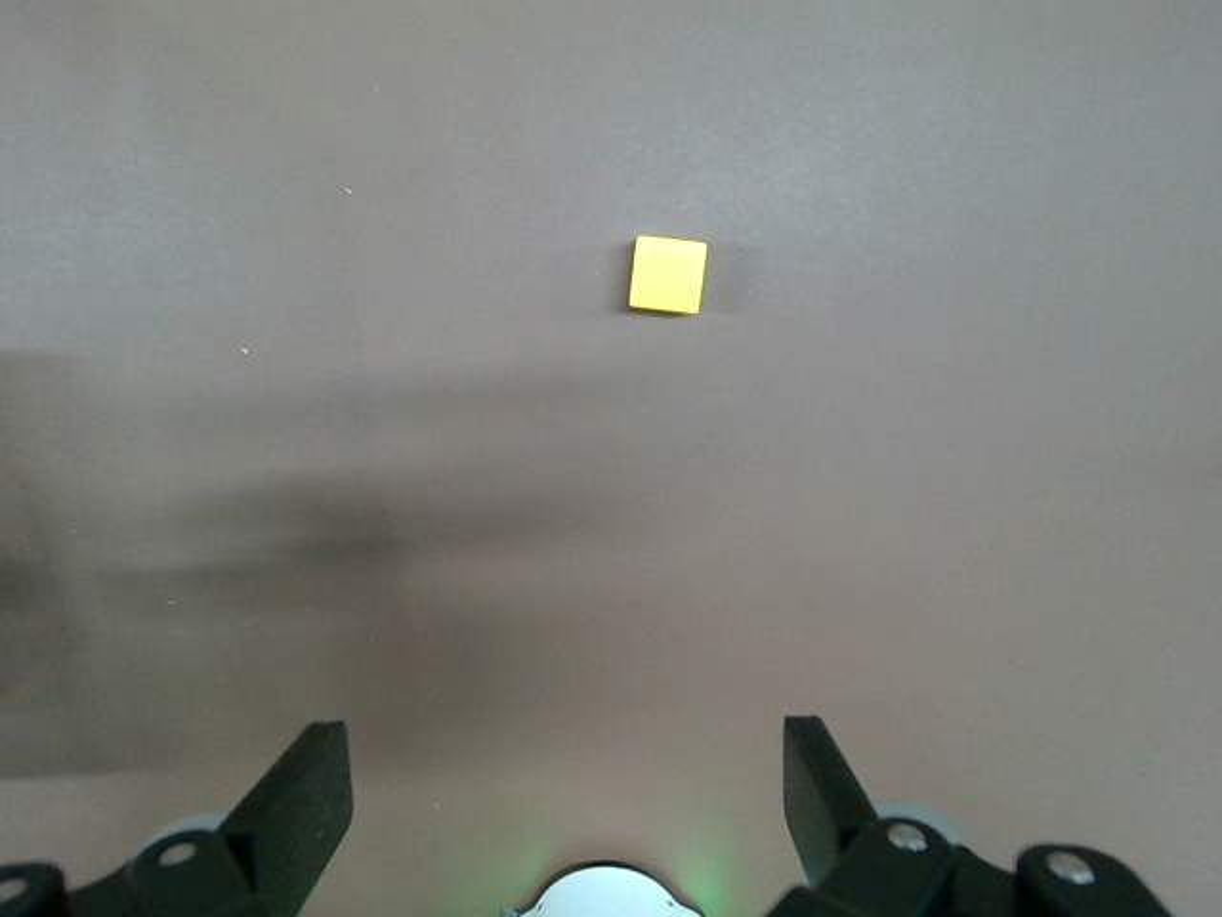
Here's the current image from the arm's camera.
Tell me the width of the block in the real world. Use meters. Reply in plain English.
Answer: To grasp the block, the gripper must open about 0.052m.
depth of the block
Use meters. Reply in plain English.
Answer: The camera is separated from the block by 0.526m.
